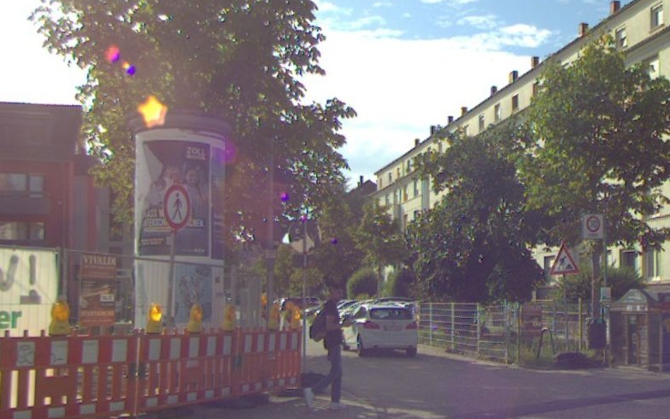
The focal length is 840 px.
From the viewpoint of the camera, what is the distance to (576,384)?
1379cm

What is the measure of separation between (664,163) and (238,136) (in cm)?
1134

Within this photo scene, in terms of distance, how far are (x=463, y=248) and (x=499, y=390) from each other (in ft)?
49.7

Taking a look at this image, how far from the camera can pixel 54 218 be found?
2062 inches

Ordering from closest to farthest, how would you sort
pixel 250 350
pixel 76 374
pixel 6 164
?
pixel 76 374 → pixel 250 350 → pixel 6 164

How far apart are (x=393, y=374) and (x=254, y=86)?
616 centimetres

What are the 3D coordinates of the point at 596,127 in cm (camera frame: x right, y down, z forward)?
(676, -203, 2159)

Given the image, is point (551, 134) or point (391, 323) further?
point (391, 323)

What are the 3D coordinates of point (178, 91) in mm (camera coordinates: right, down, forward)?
(-2779, -2023, 15608)

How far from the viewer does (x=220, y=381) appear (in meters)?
11.8

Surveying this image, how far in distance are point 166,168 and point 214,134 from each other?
0.97 metres

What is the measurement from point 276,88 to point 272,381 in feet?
15.9

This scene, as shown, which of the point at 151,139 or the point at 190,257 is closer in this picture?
the point at 190,257

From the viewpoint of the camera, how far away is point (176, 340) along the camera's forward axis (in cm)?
1088

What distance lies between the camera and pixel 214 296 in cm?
1310

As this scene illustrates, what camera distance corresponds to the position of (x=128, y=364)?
399 inches

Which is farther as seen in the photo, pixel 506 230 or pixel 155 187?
pixel 506 230

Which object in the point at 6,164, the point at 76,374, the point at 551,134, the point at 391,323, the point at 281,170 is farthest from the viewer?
the point at 6,164

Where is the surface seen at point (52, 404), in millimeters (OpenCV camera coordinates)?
(-3148, 2111, 9525)

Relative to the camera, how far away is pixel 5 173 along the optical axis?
172 feet

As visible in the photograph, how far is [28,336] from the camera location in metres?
9.30

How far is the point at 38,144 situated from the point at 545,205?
3761 cm

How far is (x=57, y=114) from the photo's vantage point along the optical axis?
56.3 metres
